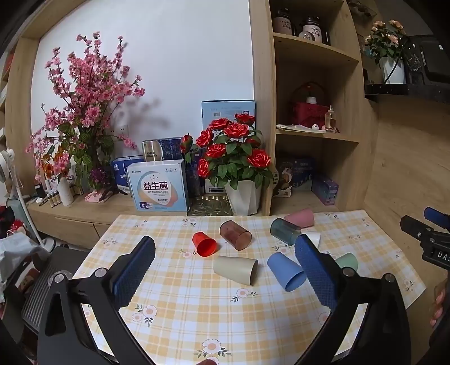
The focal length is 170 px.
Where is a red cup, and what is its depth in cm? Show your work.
Location: (205, 245)
Edge pixels: (200, 231), (210, 255)
Apparent span = √((210 − 200)² + (255 − 231)²) = 26 px
Physical span ≈ 8.4 cm
Depth = focal length × physical span ÷ apparent span = 170 × 8.4 ÷ 26 = 54.9 cm
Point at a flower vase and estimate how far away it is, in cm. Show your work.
Location: (244, 199)
Edge pixels: (228, 199), (260, 196)
Apparent span = √((260 − 228)² + (199 − 196)²) = 32 px
Physical span ≈ 13.5 cm
Depth = focal length × physical span ÷ apparent span = 170 × 13.5 ÷ 32 = 71.7 cm
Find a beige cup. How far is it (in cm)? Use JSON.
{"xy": [239, 270], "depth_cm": 39.2}
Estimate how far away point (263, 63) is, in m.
0.564
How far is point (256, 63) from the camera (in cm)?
70.2
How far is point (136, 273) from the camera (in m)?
0.080
